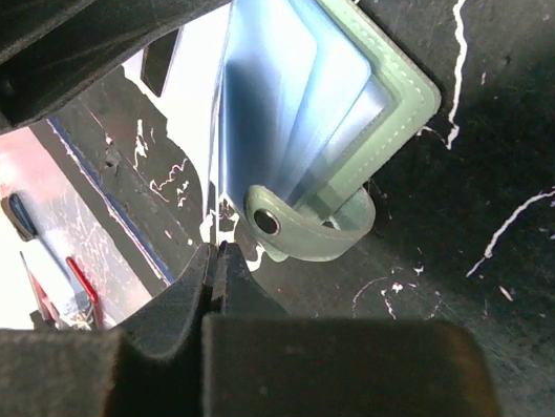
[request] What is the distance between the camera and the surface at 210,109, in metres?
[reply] 0.187
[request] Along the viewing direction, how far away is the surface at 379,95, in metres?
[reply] 0.123
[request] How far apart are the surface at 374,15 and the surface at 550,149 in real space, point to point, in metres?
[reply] 0.053
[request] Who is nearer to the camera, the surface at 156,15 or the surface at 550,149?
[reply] surface at 550,149
